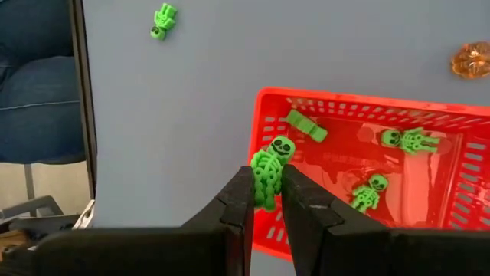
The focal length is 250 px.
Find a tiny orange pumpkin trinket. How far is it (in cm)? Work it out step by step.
Location: (470, 60)
Opposite edges: (470, 44), (470, 78)
Size in pixels = 78 - 44 = 34 px
Real size ≈ 2.3 cm
Distance = focal length * real size / size in pixels = 250 * 2.3 / 34 = 16.9 cm
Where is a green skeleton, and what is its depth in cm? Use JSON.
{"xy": [269, 160], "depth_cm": 10.4}
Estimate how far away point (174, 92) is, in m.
0.251
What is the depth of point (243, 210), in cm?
6.6
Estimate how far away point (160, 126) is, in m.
0.260
